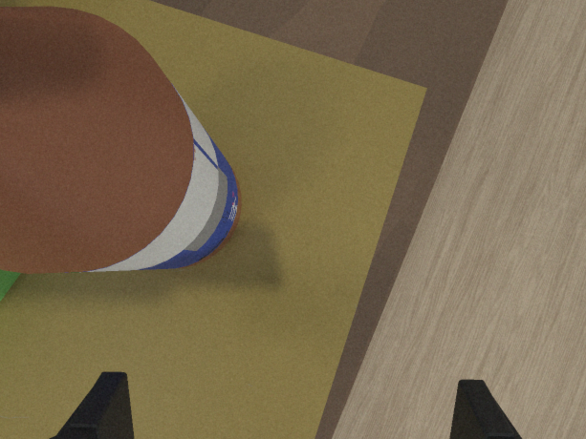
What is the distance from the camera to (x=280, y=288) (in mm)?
236

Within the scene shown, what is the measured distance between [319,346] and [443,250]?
34.26 inches

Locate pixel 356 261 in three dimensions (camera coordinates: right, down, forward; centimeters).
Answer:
(3.1, 2.1, 23.7)

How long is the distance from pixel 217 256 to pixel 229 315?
1.17 inches

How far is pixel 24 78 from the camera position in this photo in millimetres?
84

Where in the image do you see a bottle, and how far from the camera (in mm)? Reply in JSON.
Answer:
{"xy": [95, 153], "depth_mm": 97}

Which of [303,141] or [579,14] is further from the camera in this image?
[579,14]

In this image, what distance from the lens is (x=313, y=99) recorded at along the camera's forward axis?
245 millimetres

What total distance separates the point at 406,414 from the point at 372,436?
8.6 centimetres

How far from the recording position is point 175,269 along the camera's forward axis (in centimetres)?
23.8

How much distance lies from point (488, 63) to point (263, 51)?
3.238 ft

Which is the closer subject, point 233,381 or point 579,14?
point 233,381

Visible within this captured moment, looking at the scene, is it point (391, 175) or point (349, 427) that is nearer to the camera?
point (391, 175)

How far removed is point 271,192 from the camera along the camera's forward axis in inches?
9.48

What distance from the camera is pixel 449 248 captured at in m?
1.04

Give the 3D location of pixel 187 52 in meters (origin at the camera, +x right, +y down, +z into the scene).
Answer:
(-0.055, -0.087, 0.248)

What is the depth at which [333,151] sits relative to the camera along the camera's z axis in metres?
0.24

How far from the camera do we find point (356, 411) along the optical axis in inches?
40.01
